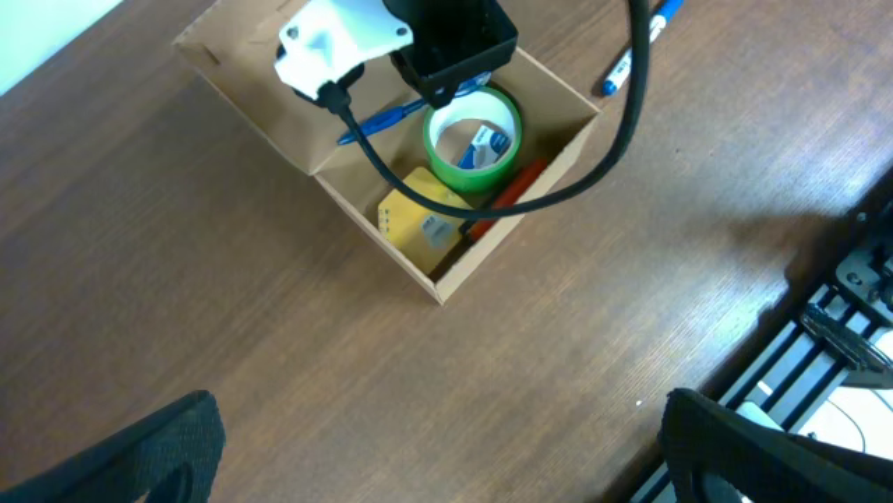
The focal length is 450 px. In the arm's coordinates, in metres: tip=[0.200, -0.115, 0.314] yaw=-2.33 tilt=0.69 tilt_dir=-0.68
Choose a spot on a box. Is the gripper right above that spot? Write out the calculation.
Box: at (228, 42)
Where the gripper would land: (470, 372)
Offset right in the picture ≈ -0.196 m
Offset up in the picture ≈ 0.263 m
Picture right, in the arm's axes = (cos(yaw), sin(yaw)) = (cos(-2.33), sin(-2.33)) = (-0.688, -0.725)
Picture up, in the arm's axes = (-sin(yaw), cos(yaw)) = (0.725, -0.688)
Move = offset right × picture right + offset up × picture up = -0.196 × (-0.688, -0.725) + 0.263 × (0.725, -0.688) = (0.326, -0.039) m
Target = tip + move = (0.200, -0.115) + (0.326, -0.039) = (0.526, -0.154) m
Distance to move = √(0.326² + (-0.039)²) = 0.328 m
Lined up (within 0.02 m)? 0.328 ≥ 0.02, so no
